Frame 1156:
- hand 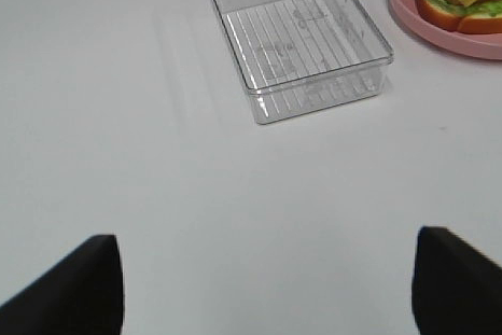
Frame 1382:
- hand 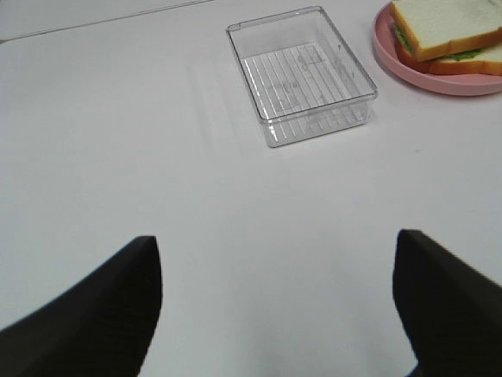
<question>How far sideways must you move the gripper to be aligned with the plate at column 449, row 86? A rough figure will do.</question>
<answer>My estimate is 21 centimeters to the right.</answer>
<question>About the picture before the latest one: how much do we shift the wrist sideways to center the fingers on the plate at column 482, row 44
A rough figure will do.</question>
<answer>I'd say 21 centimeters to the right.</answer>
